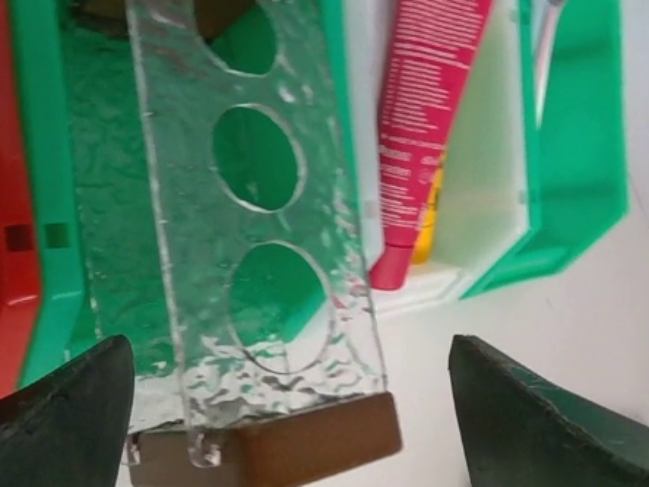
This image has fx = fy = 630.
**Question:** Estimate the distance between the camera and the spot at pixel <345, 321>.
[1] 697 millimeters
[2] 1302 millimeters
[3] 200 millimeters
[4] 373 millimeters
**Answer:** [3]

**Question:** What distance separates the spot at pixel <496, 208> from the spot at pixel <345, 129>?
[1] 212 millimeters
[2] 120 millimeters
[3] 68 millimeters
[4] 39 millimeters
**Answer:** [2]

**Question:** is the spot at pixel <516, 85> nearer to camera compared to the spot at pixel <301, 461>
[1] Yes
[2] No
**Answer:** [2]

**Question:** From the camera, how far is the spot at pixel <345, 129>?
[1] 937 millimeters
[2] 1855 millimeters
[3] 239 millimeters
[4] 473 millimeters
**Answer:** [3]

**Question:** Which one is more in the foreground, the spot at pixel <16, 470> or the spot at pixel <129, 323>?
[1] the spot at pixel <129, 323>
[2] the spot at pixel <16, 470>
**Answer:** [2]

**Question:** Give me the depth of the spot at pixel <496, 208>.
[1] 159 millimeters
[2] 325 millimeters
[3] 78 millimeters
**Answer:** [2]

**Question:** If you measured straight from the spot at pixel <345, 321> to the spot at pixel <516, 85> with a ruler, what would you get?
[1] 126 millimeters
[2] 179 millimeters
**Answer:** [2]

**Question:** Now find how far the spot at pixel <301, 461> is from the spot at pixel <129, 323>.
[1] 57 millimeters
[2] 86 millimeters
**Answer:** [2]

